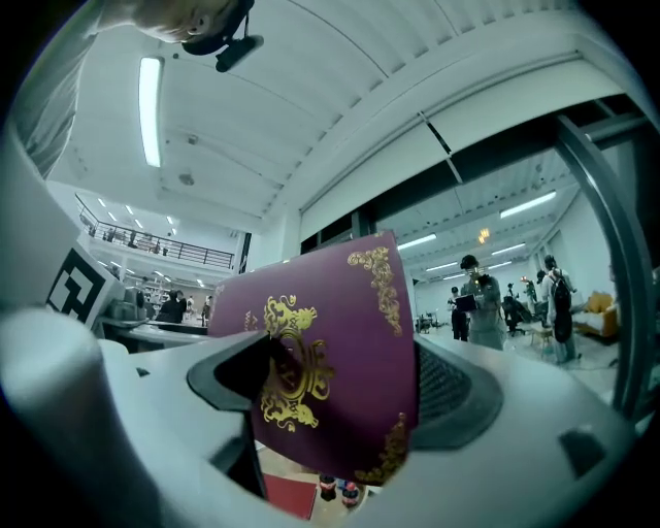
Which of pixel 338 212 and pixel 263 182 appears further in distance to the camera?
pixel 263 182

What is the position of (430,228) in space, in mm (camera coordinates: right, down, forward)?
(2113, -724, 3103)

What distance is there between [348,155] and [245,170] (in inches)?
52.03

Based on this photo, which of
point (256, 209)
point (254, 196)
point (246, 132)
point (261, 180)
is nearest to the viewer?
point (246, 132)

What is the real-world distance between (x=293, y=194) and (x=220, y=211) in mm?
1541

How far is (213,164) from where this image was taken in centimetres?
145.8

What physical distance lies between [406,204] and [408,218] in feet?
6.091

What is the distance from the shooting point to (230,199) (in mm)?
2138

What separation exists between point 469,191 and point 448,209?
0.567 meters

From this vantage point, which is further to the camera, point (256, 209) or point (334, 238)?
point (256, 209)

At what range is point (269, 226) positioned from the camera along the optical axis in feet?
8.056

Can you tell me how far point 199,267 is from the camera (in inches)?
226.92

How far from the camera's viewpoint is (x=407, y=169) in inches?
36.11

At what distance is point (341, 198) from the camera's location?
1.422m

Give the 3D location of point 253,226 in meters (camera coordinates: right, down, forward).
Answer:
(-1.523, -0.645, 2.658)

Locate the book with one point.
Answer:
[331, 351]

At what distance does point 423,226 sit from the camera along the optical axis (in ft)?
10.149

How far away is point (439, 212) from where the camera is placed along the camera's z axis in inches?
101.82
